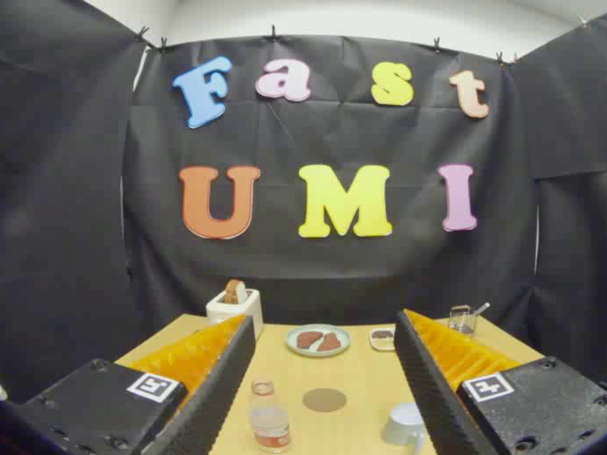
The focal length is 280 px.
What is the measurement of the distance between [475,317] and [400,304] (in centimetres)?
31.6

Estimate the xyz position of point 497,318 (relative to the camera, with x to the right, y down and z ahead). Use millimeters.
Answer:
(857, 505, 1002)

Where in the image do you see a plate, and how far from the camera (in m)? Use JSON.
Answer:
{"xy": [318, 341], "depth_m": 0.836}

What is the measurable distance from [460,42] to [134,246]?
6.297 feet

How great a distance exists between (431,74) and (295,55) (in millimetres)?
622

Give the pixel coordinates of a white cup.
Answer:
(406, 422)

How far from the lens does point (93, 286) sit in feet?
2.796

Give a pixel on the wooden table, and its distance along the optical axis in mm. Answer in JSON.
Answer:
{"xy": [360, 374], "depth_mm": 645}

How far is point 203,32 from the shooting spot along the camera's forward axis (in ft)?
3.451

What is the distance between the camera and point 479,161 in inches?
38.45

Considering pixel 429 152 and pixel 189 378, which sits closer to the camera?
pixel 189 378

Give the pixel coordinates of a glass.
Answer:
(462, 318)

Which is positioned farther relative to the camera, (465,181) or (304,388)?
(465,181)

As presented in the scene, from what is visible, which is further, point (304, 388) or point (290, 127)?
point (290, 127)

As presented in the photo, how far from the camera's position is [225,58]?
101.1cm

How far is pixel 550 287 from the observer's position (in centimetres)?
86.0

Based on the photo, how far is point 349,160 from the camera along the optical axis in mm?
1032

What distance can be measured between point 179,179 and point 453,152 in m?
1.115

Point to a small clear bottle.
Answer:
(269, 416)

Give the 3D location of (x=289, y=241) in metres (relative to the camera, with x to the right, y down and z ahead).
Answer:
(-0.050, 0.058, 1.043)

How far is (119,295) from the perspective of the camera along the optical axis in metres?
0.971

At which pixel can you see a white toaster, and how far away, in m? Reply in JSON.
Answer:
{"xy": [244, 306], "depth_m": 0.804}

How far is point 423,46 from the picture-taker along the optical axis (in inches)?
38.56
